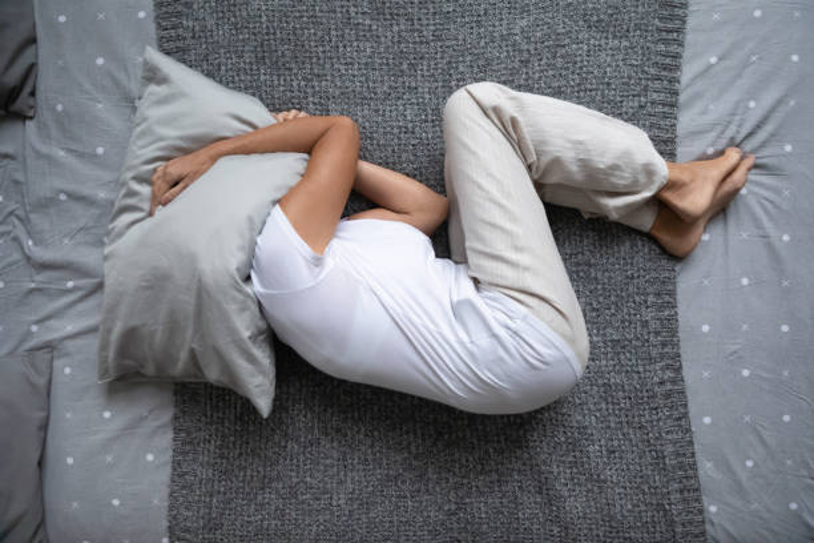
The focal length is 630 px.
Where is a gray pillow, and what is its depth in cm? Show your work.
Pixel: (192, 242)
Opposite edges: (186, 378), (197, 72)
Apparent span = √((197 − 186)² + (378 − 72)²) = 306 px
Actual span ≈ 58.8 cm
Distance = focal length × actual span / apparent span = 630 × 58.8 / 306 = 121.1 cm
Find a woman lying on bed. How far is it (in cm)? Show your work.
Pixel: (496, 241)
Opposite edges: (150, 209), (741, 188)
Apparent span = √((741 − 150)² + (209 − 188)²) = 591 px
Actual span ≈ 111.0 cm
Distance = focal length × actual span / apparent span = 630 × 111.0 / 591 = 118.3 cm
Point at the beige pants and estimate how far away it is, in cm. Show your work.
Pixel: (528, 172)
Opposite edges: (523, 92), (584, 366)
Apparent span = √((584 − 523)² + (366 − 92)²) = 281 px
Actual span ≈ 54.9 cm
Distance = focal length × actual span / apparent span = 630 × 54.9 / 281 = 123.1 cm
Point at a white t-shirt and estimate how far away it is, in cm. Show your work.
Pixel: (406, 320)
Opposite edges: (254, 258), (571, 383)
Apparent span = √((571 − 254)² + (383 − 258)²) = 341 px
Actual span ≈ 62.1 cm
Distance = focal length × actual span / apparent span = 630 × 62.1 / 341 = 114.7 cm
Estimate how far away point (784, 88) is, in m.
1.313
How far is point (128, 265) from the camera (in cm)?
120.2
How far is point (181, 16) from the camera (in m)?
1.385
